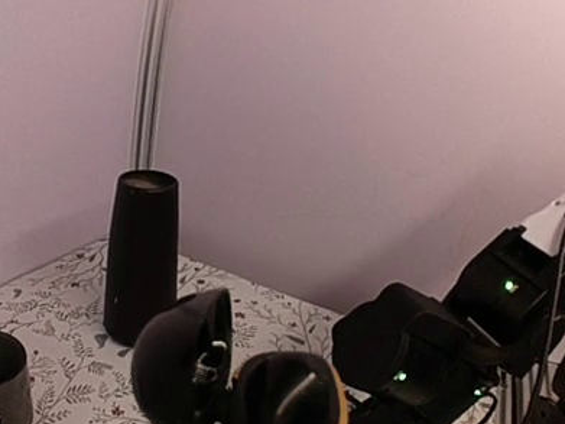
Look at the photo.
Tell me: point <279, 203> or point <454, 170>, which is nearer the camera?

point <454, 170>

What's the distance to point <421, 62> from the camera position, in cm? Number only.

67.0

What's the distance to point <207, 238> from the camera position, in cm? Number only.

89.5

